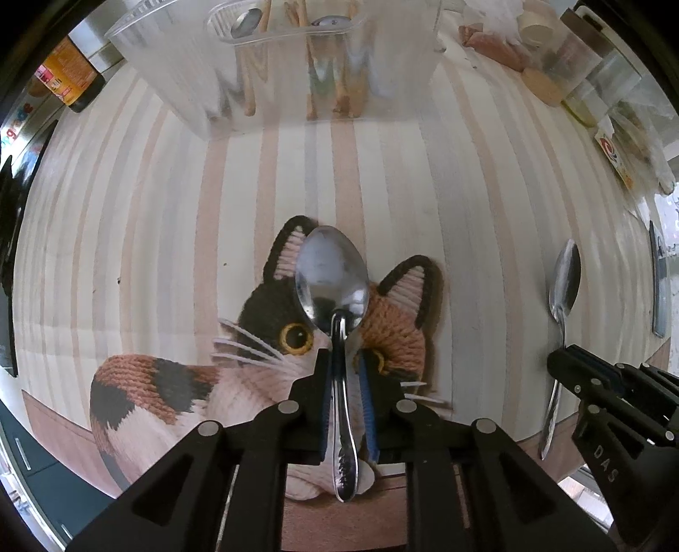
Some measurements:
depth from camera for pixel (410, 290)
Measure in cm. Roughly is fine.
I'd say 14 centimeters.
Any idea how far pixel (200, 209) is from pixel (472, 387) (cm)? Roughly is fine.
I get 20 centimeters.
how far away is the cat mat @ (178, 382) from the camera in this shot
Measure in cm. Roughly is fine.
The cat mat @ (178, 382) sits about 13 centimeters away.
